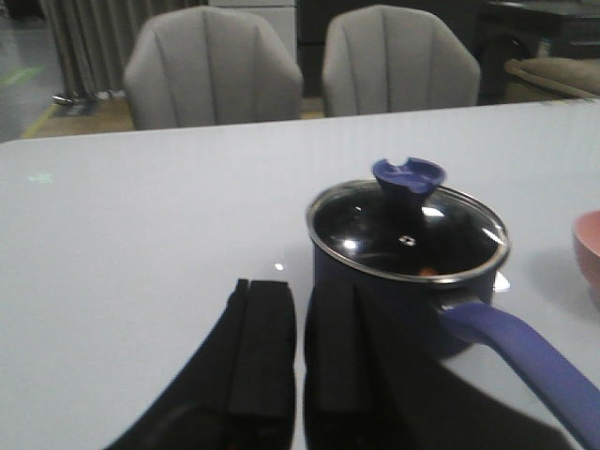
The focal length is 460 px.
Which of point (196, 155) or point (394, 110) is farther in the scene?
point (394, 110)

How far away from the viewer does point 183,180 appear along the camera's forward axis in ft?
2.279

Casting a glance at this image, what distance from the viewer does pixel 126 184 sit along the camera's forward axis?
68.1 cm

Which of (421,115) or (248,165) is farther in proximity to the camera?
(421,115)

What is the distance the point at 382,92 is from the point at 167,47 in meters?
0.656

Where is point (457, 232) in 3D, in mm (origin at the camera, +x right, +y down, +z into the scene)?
(130, 23, 384)

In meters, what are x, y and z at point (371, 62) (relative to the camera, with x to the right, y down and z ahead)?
(0.218, -0.435, 1.416)

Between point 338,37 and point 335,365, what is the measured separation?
54.06 inches

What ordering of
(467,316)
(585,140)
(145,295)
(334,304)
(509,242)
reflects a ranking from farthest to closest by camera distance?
1. (585,140)
2. (145,295)
3. (509,242)
4. (467,316)
5. (334,304)

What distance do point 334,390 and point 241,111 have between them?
1.366 m

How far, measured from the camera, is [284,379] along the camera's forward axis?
0.081m

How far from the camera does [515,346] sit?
263 mm

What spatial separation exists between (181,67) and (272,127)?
0.566m

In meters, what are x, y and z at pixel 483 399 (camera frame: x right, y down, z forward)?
(0.028, 0.030, 0.072)

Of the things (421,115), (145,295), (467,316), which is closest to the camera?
(467,316)

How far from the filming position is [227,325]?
94 millimetres

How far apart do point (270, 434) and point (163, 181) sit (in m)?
0.653

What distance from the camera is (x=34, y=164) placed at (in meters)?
0.738

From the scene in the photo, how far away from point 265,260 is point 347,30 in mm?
1058

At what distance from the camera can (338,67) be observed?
132.6cm

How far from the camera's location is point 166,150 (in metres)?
0.798

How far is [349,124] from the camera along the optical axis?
36.51 inches

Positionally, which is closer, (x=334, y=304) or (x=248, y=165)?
(x=334, y=304)
